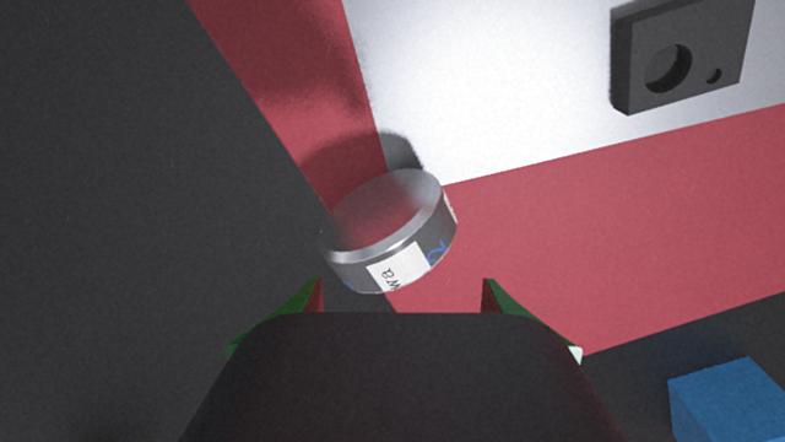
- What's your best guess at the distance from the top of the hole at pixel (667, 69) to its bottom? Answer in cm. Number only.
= 1
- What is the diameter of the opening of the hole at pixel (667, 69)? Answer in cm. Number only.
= 3
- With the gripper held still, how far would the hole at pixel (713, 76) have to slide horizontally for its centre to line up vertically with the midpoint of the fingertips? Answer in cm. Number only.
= 20
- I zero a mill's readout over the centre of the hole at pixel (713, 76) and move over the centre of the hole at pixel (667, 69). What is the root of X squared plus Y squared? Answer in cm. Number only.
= 3
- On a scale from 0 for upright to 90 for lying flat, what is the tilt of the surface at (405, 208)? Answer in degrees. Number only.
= 0
